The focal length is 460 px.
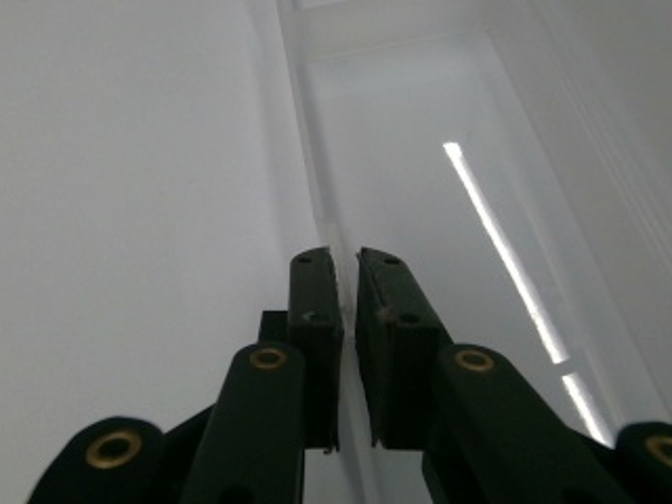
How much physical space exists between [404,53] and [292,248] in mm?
82

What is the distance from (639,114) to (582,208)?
3.9cm

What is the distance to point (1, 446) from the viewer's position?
0.355ft

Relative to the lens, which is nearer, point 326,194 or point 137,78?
point 326,194

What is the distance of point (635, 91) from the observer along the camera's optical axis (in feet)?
0.481

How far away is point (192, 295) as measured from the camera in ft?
0.405

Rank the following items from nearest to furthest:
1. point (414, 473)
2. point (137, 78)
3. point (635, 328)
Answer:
point (414, 473)
point (635, 328)
point (137, 78)

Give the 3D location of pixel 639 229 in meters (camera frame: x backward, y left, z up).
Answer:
(-0.127, -0.080, 0.006)

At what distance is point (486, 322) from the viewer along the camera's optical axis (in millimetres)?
118

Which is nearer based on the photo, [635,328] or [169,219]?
[635,328]

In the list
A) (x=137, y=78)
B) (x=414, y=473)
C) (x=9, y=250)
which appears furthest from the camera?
(x=137, y=78)

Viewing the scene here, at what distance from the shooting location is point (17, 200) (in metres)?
0.140

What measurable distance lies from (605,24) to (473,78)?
0.050m

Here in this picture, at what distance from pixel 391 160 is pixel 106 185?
9.0 centimetres

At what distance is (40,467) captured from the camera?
0.106 metres

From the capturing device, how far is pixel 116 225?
0.440 ft

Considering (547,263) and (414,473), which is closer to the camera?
(414,473)

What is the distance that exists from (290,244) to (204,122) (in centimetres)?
5.5

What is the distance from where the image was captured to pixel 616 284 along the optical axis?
12.1 centimetres

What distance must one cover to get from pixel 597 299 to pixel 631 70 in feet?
0.262

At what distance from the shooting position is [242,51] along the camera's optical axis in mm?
163

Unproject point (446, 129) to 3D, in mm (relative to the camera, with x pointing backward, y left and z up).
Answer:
(-143, -34, 38)

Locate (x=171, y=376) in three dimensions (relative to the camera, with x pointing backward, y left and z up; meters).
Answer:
(-0.114, 0.043, -0.032)
